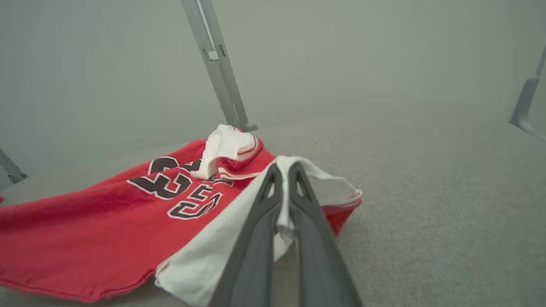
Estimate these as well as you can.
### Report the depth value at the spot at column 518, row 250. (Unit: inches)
6.4 in

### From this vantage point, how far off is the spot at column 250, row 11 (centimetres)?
59.4 cm

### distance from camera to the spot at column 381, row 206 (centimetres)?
22.1 cm

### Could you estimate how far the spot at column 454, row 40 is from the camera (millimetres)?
607 mm

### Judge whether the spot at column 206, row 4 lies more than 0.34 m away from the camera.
yes

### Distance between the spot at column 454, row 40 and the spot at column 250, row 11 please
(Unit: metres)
0.593 m

